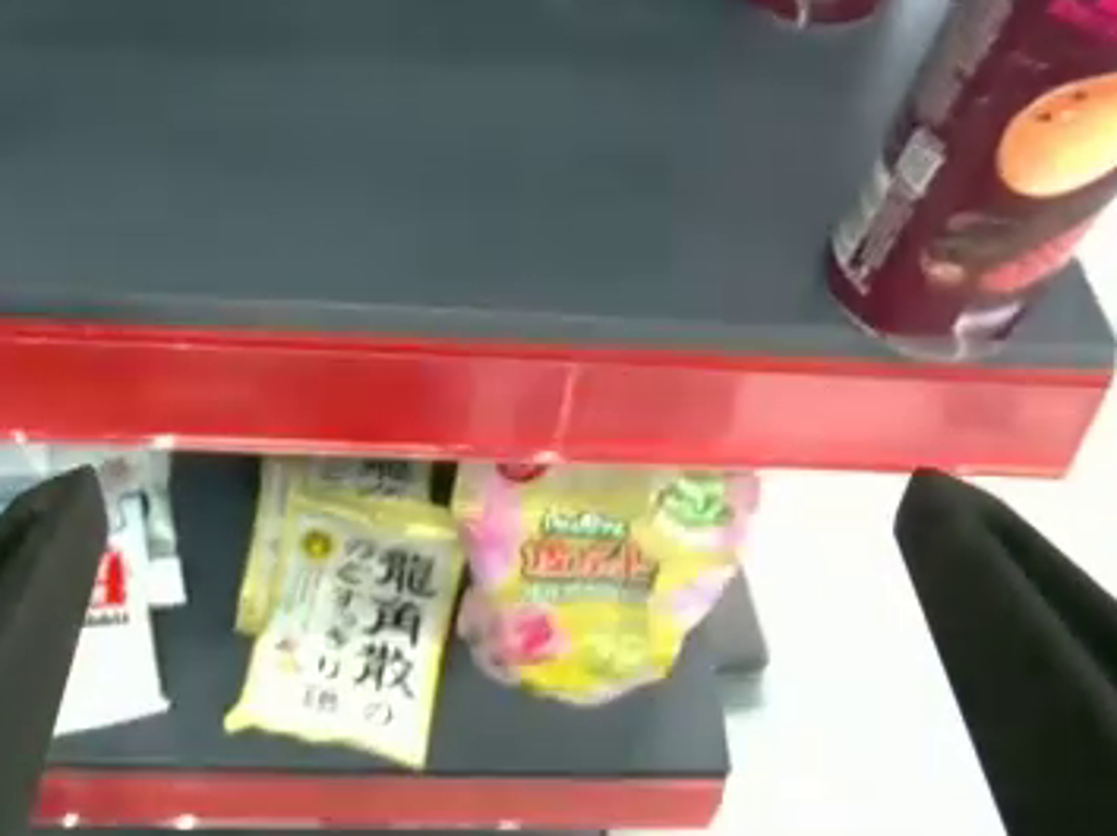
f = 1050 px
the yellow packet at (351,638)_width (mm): 118
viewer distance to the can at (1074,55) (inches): 9.6
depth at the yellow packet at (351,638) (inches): 27.4
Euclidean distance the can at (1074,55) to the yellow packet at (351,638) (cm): 52.4
